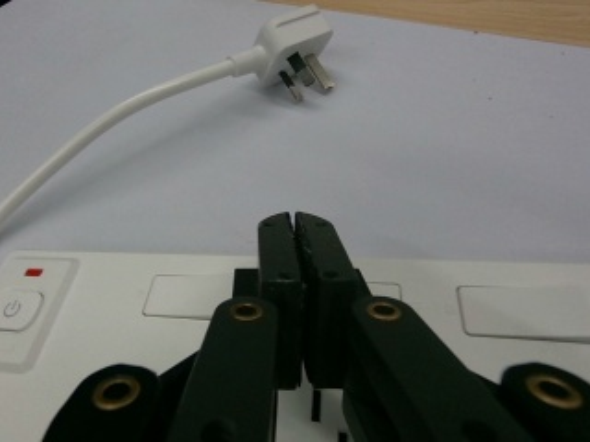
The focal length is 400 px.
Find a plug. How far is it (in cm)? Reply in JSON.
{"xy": [294, 35], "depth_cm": 18.8}
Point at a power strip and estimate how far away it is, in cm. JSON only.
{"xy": [80, 312], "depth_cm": 12.3}
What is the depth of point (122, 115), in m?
0.179
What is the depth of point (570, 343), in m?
0.093
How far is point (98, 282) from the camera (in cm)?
12.8
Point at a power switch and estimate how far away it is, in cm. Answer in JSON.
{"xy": [15, 304], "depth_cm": 12.7}
